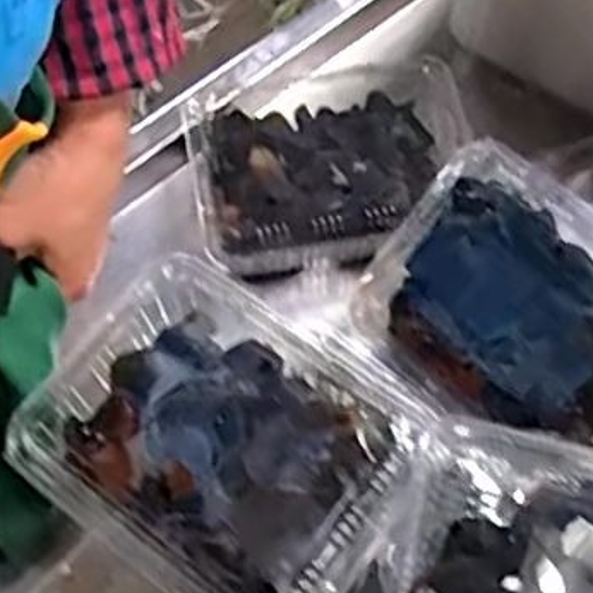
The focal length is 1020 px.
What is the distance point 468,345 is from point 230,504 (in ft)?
0.539

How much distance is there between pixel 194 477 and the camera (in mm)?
481

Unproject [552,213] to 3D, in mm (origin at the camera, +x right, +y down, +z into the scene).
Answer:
(138, -45, 543)

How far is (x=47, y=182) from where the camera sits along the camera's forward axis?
0.505 m

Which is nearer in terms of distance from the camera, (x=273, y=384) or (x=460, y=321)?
(x=273, y=384)

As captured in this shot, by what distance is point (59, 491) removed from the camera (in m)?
0.484

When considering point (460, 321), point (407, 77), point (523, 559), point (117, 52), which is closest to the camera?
point (523, 559)

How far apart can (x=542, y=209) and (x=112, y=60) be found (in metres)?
0.238

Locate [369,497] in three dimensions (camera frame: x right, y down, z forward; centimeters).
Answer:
(3.4, 9.2, 47.1)

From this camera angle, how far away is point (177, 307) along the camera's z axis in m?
0.542

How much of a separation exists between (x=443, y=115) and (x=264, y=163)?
5.00 inches

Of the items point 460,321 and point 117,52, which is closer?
point 117,52

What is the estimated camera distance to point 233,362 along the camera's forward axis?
503 mm

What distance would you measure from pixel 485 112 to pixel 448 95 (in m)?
0.074

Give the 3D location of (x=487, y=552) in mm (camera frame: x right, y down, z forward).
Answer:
(84, 112, 449)

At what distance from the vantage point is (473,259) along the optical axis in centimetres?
55.9

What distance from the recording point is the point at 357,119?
65.0cm

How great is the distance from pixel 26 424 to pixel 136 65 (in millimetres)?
182

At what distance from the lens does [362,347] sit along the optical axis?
56.6cm

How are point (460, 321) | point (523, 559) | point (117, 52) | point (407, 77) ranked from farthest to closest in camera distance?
point (407, 77)
point (460, 321)
point (117, 52)
point (523, 559)

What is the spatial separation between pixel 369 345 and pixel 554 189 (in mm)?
133

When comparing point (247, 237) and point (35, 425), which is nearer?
point (35, 425)

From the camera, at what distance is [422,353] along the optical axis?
56.1 centimetres
